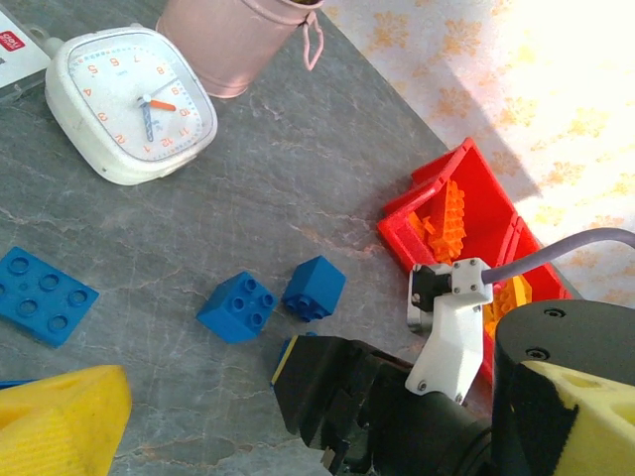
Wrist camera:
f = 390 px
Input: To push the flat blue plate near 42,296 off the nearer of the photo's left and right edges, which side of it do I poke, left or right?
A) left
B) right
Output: B
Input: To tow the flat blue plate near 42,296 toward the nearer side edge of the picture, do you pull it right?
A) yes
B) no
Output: B
